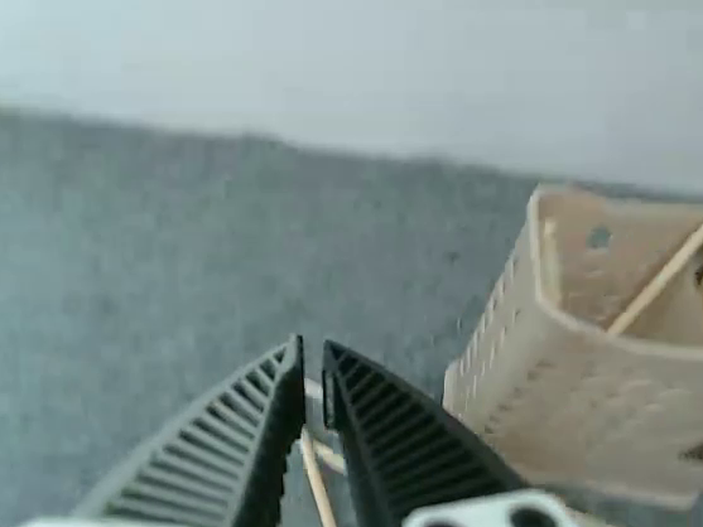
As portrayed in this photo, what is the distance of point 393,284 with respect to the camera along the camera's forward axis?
14.46 inches

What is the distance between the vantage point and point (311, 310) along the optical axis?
34.9 centimetres

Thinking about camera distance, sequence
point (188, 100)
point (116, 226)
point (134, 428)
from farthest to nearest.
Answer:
point (188, 100) → point (116, 226) → point (134, 428)

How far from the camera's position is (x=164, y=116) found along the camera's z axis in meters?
0.487

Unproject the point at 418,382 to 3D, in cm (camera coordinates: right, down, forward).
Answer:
(3.8, 6.8, 32.3)

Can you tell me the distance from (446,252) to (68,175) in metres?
0.282

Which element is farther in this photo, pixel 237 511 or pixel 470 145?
pixel 470 145

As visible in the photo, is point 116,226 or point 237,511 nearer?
point 237,511

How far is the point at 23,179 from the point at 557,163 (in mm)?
434

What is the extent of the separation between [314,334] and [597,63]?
0.301 m

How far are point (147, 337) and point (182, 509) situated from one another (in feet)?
0.904

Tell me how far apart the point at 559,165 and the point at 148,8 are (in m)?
0.374

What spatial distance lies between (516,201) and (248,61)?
0.254 metres

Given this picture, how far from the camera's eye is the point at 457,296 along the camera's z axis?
1.193 feet

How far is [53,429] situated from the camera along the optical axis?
0.988 ft

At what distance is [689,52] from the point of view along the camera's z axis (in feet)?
1.349

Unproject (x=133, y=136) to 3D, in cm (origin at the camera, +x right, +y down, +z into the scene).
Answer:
(-17.4, -10.1, 45.6)

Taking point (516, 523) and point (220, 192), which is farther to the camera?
point (220, 192)

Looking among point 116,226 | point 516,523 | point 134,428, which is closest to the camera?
point 516,523

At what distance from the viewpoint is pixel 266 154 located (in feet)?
1.471

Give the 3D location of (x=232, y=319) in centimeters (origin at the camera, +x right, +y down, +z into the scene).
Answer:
(-7.2, 3.4, 34.6)

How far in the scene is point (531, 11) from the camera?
0.409 m

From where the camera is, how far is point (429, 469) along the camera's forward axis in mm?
86
